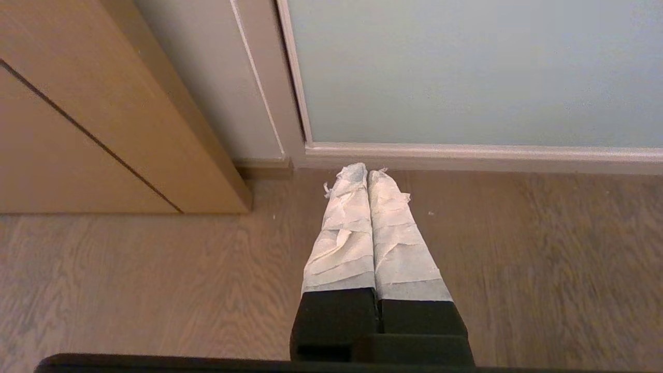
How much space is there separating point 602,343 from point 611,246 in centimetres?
19.9

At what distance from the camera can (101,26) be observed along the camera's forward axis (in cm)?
31.6

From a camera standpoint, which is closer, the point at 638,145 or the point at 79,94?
the point at 79,94

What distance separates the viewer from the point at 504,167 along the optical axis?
762 millimetres

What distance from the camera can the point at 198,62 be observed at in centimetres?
49.5

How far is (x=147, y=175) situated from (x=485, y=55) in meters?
0.585

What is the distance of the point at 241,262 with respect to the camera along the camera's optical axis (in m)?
0.704

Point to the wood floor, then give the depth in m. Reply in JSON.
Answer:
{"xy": [518, 259], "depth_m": 0.687}

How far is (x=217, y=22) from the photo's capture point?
1.425ft

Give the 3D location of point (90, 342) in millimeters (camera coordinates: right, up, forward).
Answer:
(-474, -298, 658)

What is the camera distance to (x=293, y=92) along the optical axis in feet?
1.940

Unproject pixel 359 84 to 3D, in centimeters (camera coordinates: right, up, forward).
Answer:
(4.6, 17.9, 56.5)

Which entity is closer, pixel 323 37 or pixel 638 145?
pixel 323 37

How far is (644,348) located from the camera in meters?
0.609

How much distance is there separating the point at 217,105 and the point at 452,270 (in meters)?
0.550

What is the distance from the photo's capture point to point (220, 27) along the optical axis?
17.43 inches

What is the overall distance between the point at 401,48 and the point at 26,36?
1.440 feet

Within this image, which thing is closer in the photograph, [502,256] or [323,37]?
[323,37]
